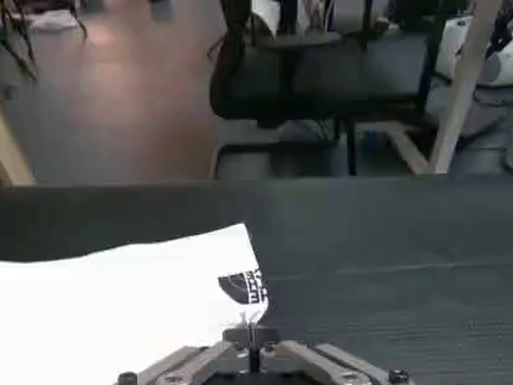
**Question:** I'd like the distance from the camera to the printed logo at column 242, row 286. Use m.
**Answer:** 0.247 m

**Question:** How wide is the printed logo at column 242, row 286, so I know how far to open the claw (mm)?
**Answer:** 23 mm

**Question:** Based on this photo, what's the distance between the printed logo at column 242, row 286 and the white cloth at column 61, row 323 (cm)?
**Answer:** 10.8 cm

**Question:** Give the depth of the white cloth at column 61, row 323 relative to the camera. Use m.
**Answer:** 0.236 m

